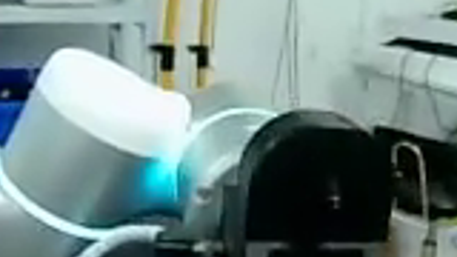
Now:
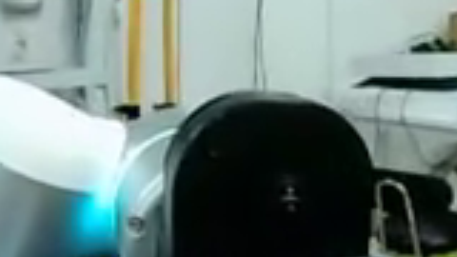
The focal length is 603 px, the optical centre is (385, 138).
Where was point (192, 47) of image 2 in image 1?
out of view
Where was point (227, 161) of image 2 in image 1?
[291, 167]
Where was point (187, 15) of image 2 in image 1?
out of view
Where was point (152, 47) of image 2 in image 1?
out of view
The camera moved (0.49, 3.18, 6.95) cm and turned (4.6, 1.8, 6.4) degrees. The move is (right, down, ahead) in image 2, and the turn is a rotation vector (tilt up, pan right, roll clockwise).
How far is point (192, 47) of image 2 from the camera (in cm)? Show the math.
Match in image 1: out of view, so can't triangulate
Depth by eye ≈ 228.1 cm
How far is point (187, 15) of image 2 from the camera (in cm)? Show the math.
Match in image 1: out of view, so can't triangulate
Depth by eye ≈ 224.7 cm
